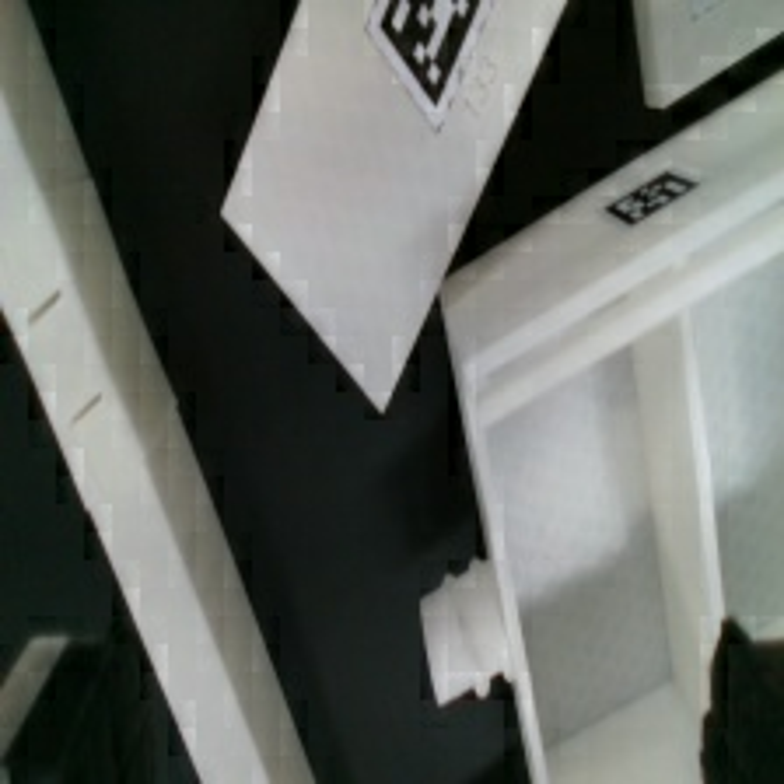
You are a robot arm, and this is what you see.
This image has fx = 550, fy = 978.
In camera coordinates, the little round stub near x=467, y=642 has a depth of 18 centimetres.
